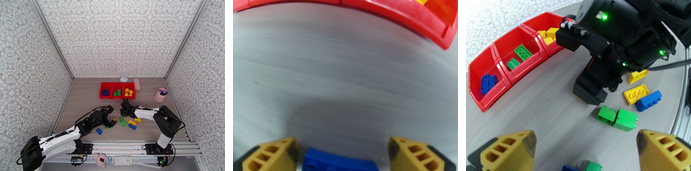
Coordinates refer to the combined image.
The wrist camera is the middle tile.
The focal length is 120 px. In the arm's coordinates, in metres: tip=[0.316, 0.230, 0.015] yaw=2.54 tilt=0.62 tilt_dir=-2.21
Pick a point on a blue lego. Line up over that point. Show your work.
Blue lego: at (339, 162)
Going straight down, the gripper lands at: (347, 142)
Offset right in the picture ~ -0.007 m
Offset up in the picture ~ -0.015 m
Picture right, in the arm's axes = (cos(yaw), sin(yaw)) = (cos(2.54), sin(2.54)) = (-0.824, 0.566)
Picture up, in the arm's axes = (-sin(yaw), cos(yaw)) = (-0.566, -0.824)
Move = offset right * picture right + offset up * picture up = -0.007 * (-0.824, 0.566) + (-0.015) * (-0.566, -0.824) = (0.014, 0.008) m
Goal = tip + move = (0.316, 0.230) + (0.014, 0.008) = (0.330, 0.238) m
Distance to move = sqrt(0.014**2 + 0.008**2) = 0.016 m
Lined up before moving (within 0.02 m)? 0.016 < 0.02, so yes
